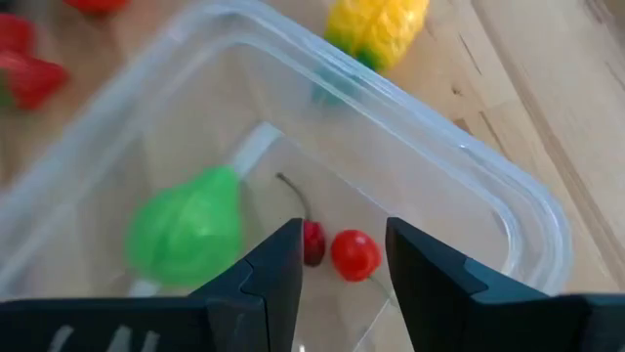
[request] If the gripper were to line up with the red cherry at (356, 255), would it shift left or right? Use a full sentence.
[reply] To bring the tool in line with the red cherry at (356, 255), nudge it right.
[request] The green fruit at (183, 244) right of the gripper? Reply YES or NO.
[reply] NO.
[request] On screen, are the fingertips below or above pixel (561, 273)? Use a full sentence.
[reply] In the picture, the fingertips are above pixel (561, 273).
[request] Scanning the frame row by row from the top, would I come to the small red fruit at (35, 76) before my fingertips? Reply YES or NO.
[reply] YES.
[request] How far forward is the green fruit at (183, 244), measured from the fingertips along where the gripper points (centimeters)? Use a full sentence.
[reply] To be level with the green fruit at (183, 244), the gripper must still advance 2.4 centimeters.
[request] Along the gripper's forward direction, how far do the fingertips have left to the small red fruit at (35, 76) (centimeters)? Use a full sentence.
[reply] The fingertips would draw level with the small red fruit at (35, 76) after a forward move of 9.6 centimeters.
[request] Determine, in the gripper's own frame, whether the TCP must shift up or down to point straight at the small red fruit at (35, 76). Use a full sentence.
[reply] To aim directly at the small red fruit at (35, 76), the end effector must shift, in its own frame, up.
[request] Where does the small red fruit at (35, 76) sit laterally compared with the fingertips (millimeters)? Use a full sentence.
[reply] In the left-right direction, the small red fruit at (35, 76) is displaced from the claw by 174 millimeters left.
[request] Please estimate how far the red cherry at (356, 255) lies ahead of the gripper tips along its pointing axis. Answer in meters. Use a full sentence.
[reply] The approach depth from the fingertips to the red cherry at (356, 255) is about 0.039 meters.
